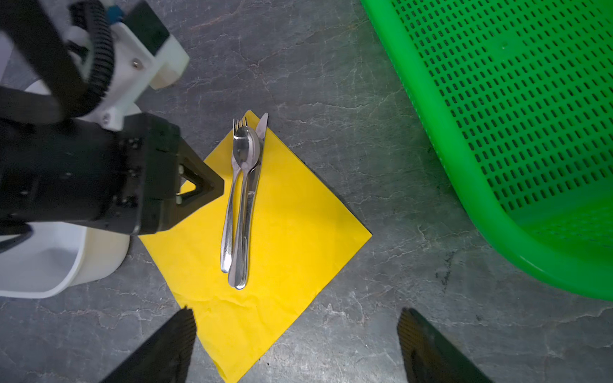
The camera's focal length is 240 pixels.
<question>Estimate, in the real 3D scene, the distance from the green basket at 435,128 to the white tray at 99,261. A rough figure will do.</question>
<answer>My estimate is 34 centimeters.</answer>
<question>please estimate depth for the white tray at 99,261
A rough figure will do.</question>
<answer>It's 25 centimeters away.</answer>
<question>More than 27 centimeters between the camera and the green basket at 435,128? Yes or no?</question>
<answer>no</answer>
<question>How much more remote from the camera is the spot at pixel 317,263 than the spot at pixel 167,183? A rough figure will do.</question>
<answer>Something like 10 centimeters.</answer>
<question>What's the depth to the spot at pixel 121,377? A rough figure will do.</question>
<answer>6 centimeters, roughly.</answer>
